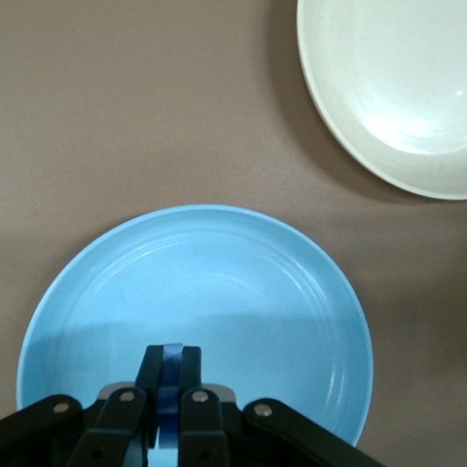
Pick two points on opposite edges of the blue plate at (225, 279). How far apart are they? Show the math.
True span ≈ 18.1 cm
Opposite edges: (43, 297), (368, 333)
Span in the image = √((368 - 43)² + (333 - 297)²) = 327 px
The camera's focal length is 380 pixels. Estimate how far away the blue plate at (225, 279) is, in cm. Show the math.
Depth = focal length · true span / span in the image = 380 · 18.1 / 327 = 21.0 cm
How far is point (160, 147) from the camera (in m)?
0.222
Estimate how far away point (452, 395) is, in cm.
25.8
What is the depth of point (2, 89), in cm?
20.9
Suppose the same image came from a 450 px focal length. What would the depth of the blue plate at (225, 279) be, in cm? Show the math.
Depth = focal length · true span / span in the image = 450 · 18.1 / 327 = 24.9 cm
